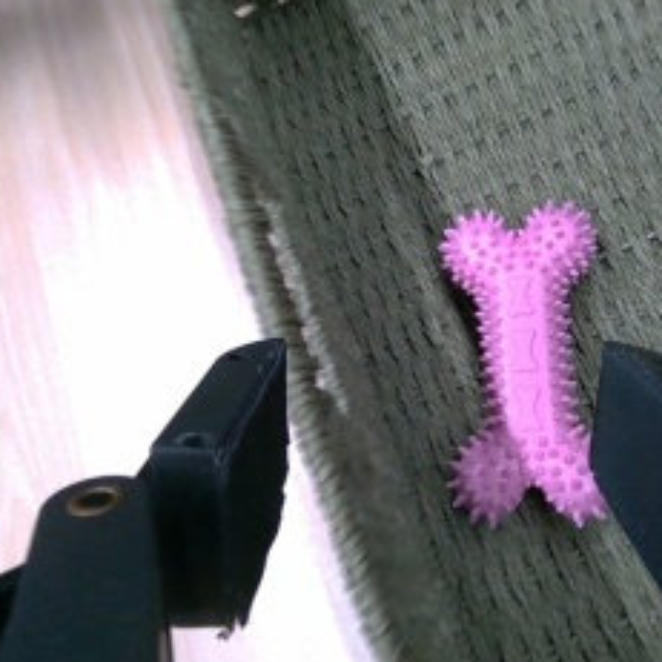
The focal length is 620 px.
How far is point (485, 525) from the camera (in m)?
0.24
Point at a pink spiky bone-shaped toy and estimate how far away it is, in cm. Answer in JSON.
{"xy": [517, 267], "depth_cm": 23.0}
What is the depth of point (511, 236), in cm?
23.7
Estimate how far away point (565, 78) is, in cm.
27.4
